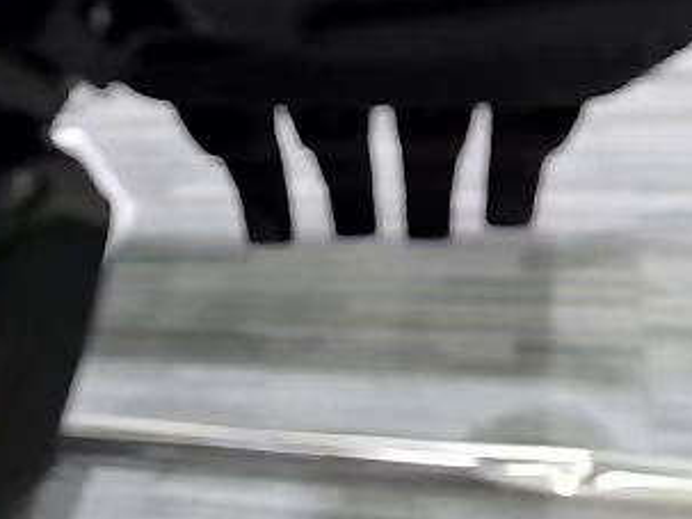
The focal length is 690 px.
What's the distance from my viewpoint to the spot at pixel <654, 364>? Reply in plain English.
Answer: The camera sees the spot at pixel <654, 364> at a depth of 0.576 meters.
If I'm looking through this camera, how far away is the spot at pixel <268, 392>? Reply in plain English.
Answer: The distance between the lens and the spot at pixel <268, 392> is 0.679 meters.
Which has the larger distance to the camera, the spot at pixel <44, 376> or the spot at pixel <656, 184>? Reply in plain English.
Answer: Between the spot at pixel <44, 376> and the spot at pixel <656, 184>, the greater distance from the camera belongs to the spot at pixel <656, 184>.
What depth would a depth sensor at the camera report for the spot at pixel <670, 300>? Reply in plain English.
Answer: By my estimate, the spot at pixel <670, 300> is 0.604 meters from the camera.
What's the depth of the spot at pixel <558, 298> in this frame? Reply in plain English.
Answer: In camera coordinates, the spot at pixel <558, 298> has a depth of 0.638 meters.
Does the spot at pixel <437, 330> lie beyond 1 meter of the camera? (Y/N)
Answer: N
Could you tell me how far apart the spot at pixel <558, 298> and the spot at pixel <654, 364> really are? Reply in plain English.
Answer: Between the spot at pixel <558, 298> and the spot at pixel <654, 364>, the distance is 0.105 meters.
